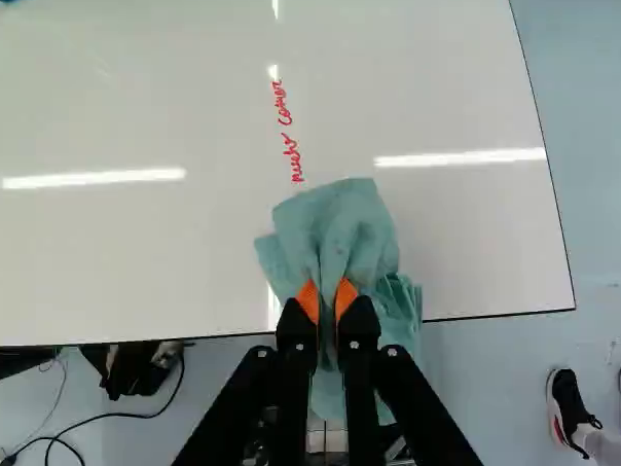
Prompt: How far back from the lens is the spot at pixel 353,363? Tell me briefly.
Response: 11.3 cm or so.

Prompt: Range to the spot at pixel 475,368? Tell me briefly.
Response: 89.7 cm.

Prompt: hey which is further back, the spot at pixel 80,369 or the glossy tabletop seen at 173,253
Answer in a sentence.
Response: The spot at pixel 80,369 is farther.

